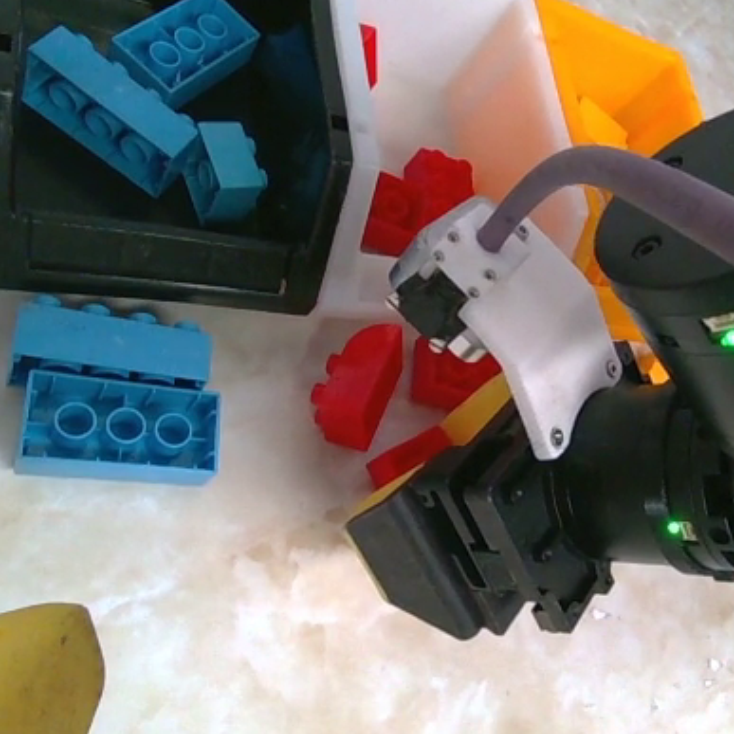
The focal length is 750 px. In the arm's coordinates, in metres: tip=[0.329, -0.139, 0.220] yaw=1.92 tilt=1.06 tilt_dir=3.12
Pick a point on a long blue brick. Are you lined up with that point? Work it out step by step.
Long blue brick: at (88, 427)
Where the gripper would land, going straight down: (133, 723)
Gap right in the image ~ -0.037 m
Gap up in the image ~ 0.090 m
Image right, in the arm's axes = (cos(yaw), sin(yaw)) = (cos(1.92), sin(1.92)) = (-0.342, 0.940)
Image up, in the arm's axes = (-sin(yaw), cos(yaw)) = (-0.940, -0.342)
Move = gap right * image right + gap up * image up = -0.037 * (-0.342, 0.940) + 0.090 * (-0.940, -0.342) = (-0.072, -0.066) m
New position = tip + move = (0.329, -0.139) + (-0.072, -0.066) = (0.257, -0.205) m
Distance to move = sqrt((-0.072)**2 + (-0.066)**2) = 0.098 m
Lined up (within 0.02 m)? 0.098 >= 0.02, so no
